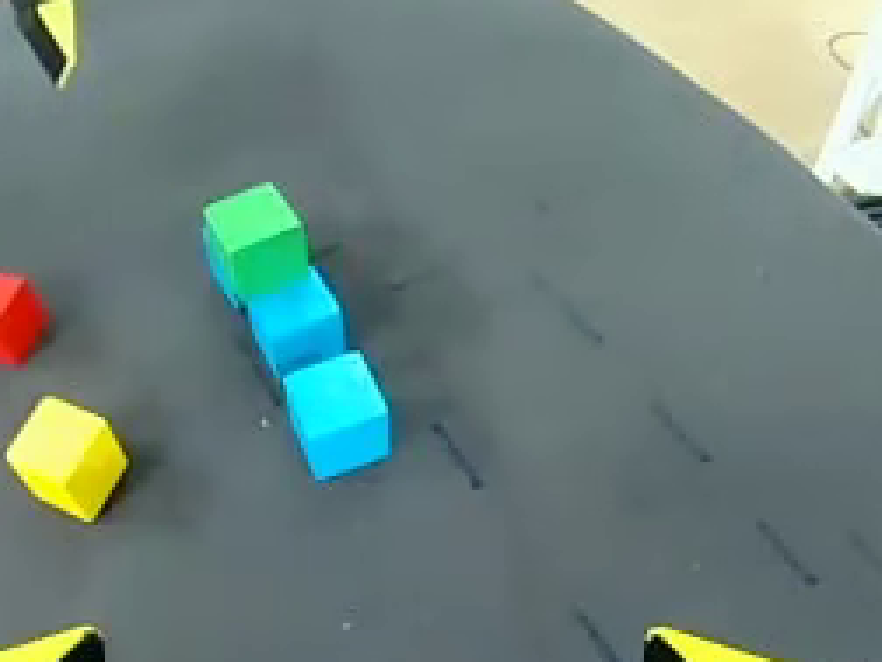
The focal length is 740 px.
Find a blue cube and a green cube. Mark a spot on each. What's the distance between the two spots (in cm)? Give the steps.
Blue cube: pixel (334, 404), depth ≈ 25.5 cm
Green cube: pixel (257, 239), depth ≈ 26.5 cm
Gap across the image ≈ 6.7 cm
Depth gap = 26.5 - 25.5 = 1.0 cm
Total distance = sqrt(gap across the image^2 + depth gap^2) = sqrt(6.7^2 + 1.0^2) = 6.8 cm
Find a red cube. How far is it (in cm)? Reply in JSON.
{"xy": [1, 316], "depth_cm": 28.5}
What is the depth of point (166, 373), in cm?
30.1
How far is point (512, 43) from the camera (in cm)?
46.4
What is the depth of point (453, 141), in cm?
39.4
